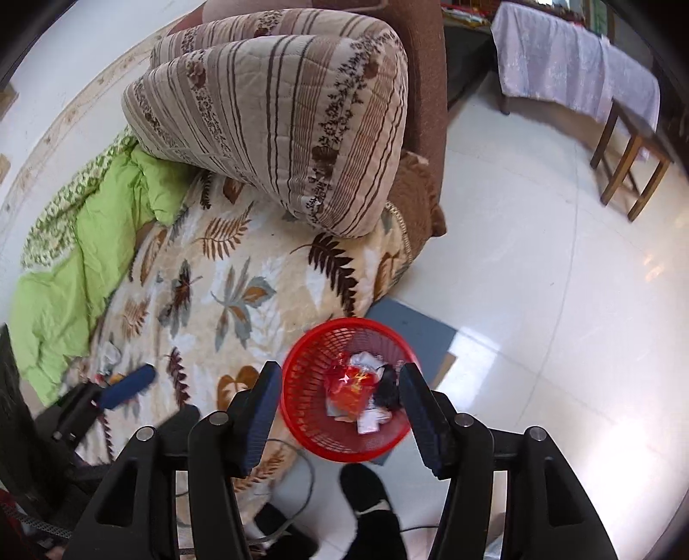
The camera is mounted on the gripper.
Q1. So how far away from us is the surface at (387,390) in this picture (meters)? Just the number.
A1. 0.432

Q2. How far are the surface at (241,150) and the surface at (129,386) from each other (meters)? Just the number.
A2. 0.366

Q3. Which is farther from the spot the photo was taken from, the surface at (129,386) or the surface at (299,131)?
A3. surface at (299,131)

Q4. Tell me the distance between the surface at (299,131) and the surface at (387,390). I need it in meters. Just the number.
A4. 0.410

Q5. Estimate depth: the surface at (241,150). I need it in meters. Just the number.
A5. 0.355

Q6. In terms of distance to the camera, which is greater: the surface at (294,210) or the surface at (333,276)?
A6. surface at (333,276)

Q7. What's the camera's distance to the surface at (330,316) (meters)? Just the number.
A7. 0.435

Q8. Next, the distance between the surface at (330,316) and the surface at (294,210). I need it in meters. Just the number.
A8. 0.180

